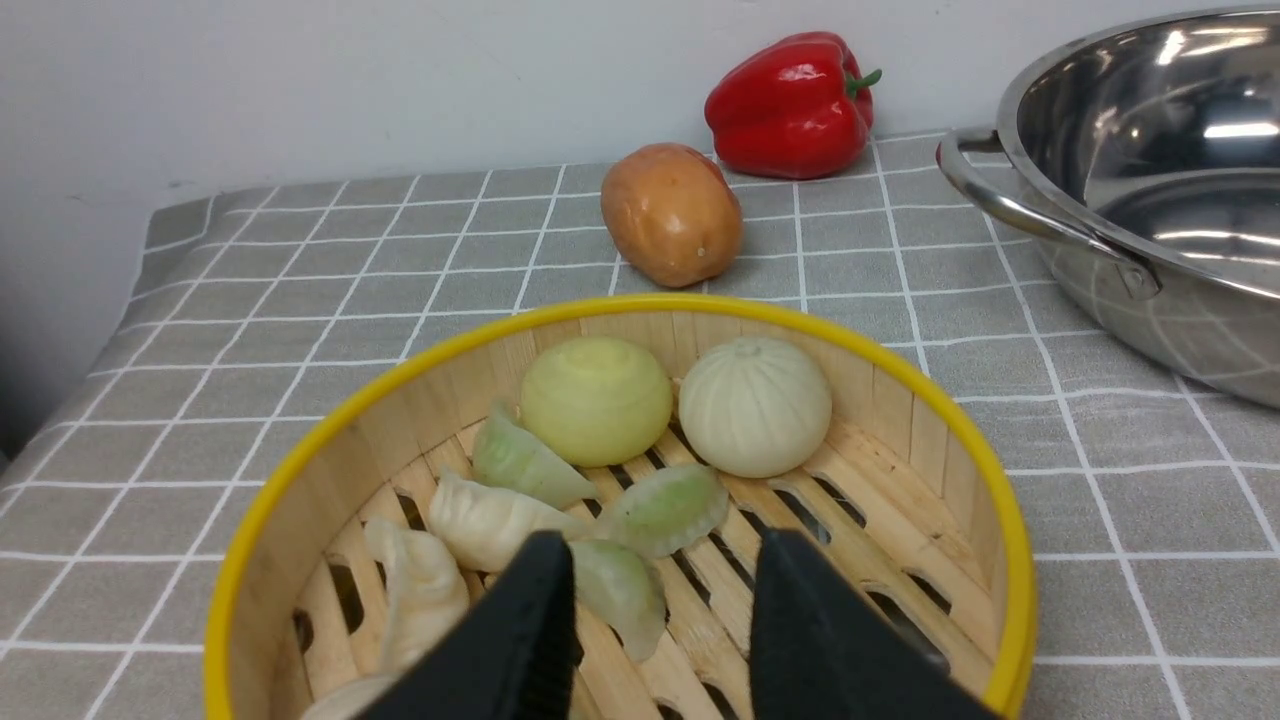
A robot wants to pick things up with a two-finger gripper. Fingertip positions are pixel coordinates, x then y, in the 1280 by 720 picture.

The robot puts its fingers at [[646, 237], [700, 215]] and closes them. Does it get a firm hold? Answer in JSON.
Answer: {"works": false, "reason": "too_narrow"}

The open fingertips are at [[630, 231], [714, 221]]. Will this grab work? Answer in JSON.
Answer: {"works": false, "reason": "too_narrow"}

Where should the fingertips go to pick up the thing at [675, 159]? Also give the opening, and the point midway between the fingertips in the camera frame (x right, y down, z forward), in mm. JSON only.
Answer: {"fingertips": [[583, 236], [763, 216]], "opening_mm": 88, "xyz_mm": [14, -70, 438]}

